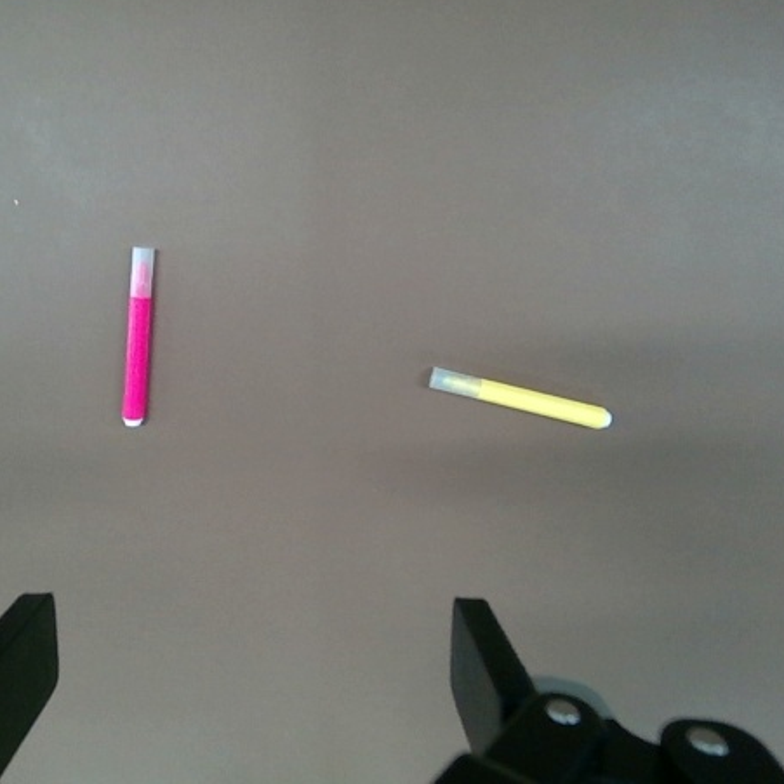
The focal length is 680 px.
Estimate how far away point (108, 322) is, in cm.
49.9
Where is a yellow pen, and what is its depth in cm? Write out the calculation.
Position in the image: (524, 400)
Edge pixels: (432, 376), (611, 421)
Size in the image = sqrt((611 - 432)^2 + (421 - 376)^2) = 185 px
Physical size ≈ 13.3 cm
Depth = focal length * physical size / size in the image = 680 * 13.3 / 185 = 48.9 cm
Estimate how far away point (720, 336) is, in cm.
47.4
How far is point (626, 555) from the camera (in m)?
0.510
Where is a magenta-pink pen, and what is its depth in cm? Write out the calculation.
Position in the image: (138, 348)
Edge pixels: (133, 427), (144, 248)
Size in the image = sqrt((144 - 133)^2 + (427 - 248)^2) = 179 px
Physical size ≈ 13.3 cm
Depth = focal length * physical size / size in the image = 680 * 13.3 / 179 = 50.5 cm
